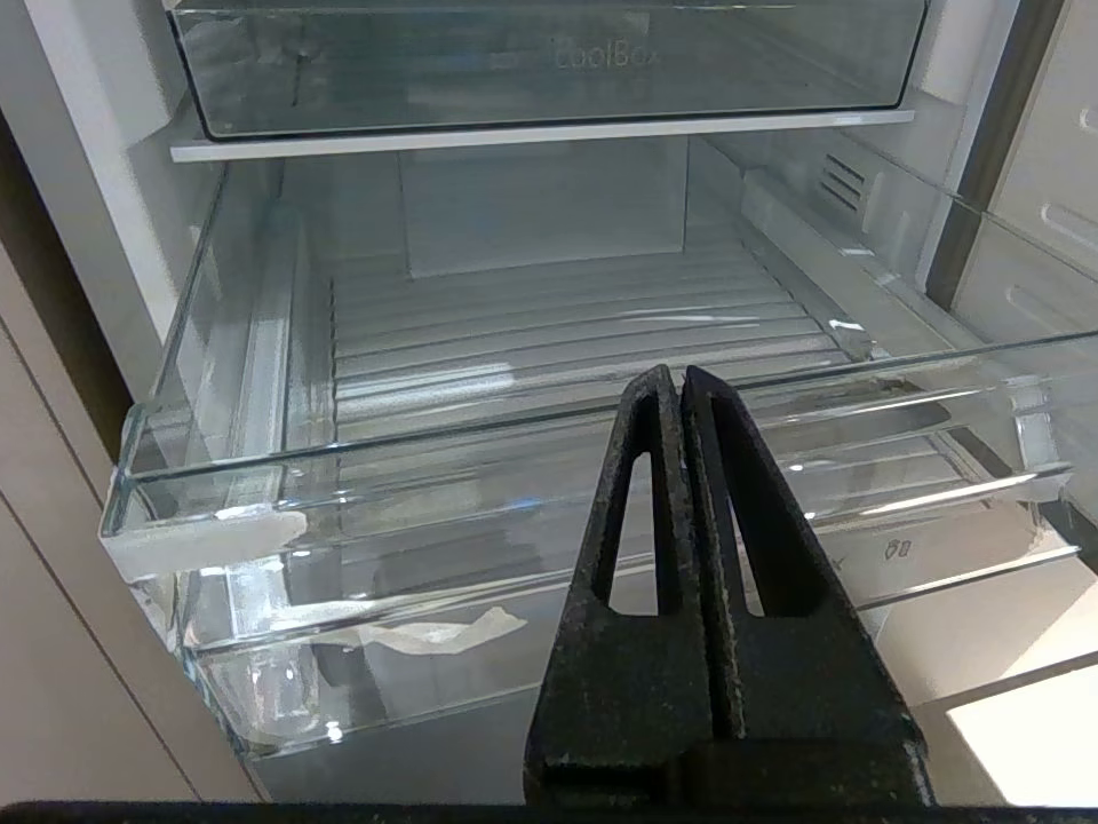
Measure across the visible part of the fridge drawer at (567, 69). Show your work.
Actual span ~ 41.5 cm
Endpoints: (188, 69), (908, 69)
Span in the image = 908 - 188 = 720 px
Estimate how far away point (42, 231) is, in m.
0.399
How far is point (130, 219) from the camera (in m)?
0.378
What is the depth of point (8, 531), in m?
0.484
